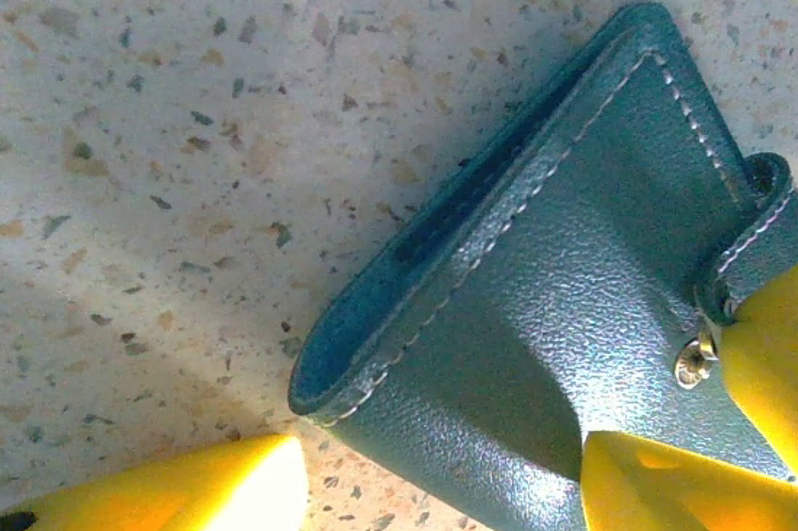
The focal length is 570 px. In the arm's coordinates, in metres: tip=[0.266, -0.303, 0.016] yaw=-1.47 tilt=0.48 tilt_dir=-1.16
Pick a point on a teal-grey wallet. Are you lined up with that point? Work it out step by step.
Teal-grey wallet: at (524, 319)
Where the gripper would land: (437, 457)
Gap right in the picture ≈ 0.009 m
Gap up in the picture ≈ 0.027 m
Picture right, in the arm's axes = (cos(yaw), sin(yaw)) = (cos(-1.47), sin(-1.47)) = (0.101, -0.995)
Picture up, in the arm's axes = (-sin(yaw), cos(yaw)) = (0.995, 0.101)
Move = gap right × picture right + gap up × picture up = 0.009 × (0.101, -0.995) + 0.027 × (0.995, 0.101) = (0.028, -0.006) m
New position = tip + move = (0.266, -0.303) + (0.028, -0.006) = (0.294, -0.309) m
Length of the move = √(0.028² + (-0.006)²) = 0.029 m
Lined up (within 0.02 m)? 0.029 ≥ 0.02, so no
